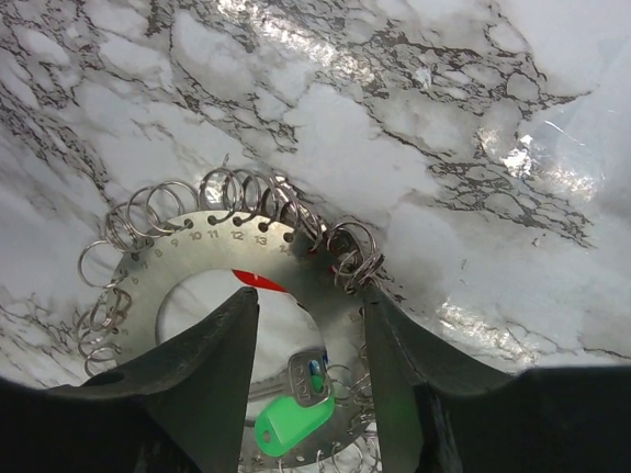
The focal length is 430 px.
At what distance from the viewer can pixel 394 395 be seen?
0.083 m

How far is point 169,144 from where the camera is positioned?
0.187m

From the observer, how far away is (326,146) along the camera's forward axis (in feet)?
0.572

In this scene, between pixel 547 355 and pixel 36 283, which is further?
pixel 36 283

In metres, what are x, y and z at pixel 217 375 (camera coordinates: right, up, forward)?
(-0.021, -0.031, 0.094)

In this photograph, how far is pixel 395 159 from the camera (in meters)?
0.171

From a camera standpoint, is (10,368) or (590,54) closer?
(590,54)

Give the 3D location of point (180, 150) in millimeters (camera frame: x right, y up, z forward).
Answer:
(-58, 37, 187)

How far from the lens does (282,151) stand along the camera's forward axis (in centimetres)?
17.8

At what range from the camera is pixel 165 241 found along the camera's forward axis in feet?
0.653

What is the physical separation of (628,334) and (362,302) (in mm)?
111

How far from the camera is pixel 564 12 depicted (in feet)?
0.476

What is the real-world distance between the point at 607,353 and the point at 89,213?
0.786 feet

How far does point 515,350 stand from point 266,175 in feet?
0.433

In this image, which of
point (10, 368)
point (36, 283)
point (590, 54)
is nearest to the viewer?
point (590, 54)

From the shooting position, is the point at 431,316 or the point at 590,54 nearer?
the point at 590,54

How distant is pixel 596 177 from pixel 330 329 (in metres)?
0.122

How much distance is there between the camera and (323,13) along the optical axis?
16.0cm

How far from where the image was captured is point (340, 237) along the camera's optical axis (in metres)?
0.182

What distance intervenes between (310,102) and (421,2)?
2.12 inches

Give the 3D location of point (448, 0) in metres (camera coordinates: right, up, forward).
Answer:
(0.047, 0.084, 0.151)

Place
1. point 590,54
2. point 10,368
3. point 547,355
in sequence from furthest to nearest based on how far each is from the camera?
point 10,368
point 547,355
point 590,54

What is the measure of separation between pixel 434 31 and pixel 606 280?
0.119m
